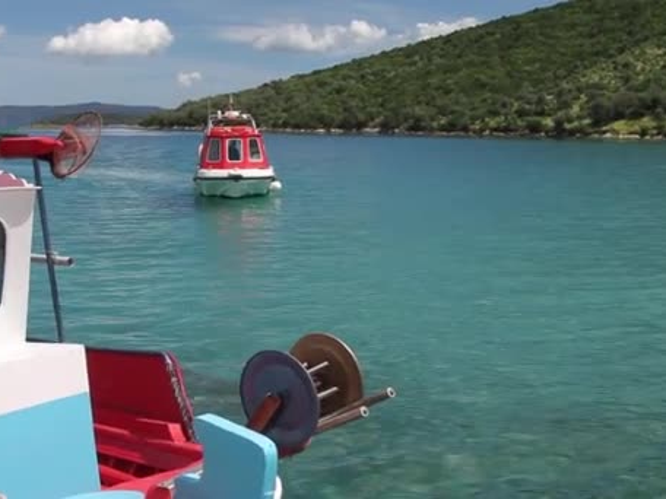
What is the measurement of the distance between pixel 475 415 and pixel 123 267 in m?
16.1

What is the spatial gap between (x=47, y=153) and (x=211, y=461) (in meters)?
2.95

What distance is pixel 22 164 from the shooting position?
236 feet

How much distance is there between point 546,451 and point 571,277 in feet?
44.1

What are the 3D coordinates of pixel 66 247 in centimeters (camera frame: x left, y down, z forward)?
(871, -7, 3212)

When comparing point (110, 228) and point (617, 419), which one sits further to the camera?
point (110, 228)

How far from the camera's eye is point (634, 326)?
18.8 m

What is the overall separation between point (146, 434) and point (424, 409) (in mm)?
5369

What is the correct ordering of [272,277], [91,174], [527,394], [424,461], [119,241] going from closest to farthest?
[424,461], [527,394], [272,277], [119,241], [91,174]

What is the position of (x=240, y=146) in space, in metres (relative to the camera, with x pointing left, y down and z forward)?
(4.23, -4.69, 44.62)

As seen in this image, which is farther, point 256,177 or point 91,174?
point 91,174

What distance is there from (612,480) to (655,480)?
50 centimetres

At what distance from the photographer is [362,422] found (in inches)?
506

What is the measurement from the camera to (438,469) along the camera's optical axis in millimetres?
11293

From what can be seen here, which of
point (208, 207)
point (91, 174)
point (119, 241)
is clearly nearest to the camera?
point (119, 241)

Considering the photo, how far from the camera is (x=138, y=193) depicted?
53.6 m

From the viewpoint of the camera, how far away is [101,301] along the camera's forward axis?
22.2 metres

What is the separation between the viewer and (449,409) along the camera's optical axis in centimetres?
1361

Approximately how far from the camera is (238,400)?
44.9 ft

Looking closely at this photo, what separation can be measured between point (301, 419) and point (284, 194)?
147ft

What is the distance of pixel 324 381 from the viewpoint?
8247 millimetres

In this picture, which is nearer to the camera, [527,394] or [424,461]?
[424,461]

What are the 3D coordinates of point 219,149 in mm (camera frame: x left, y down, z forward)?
(5172, -4574, 44771)
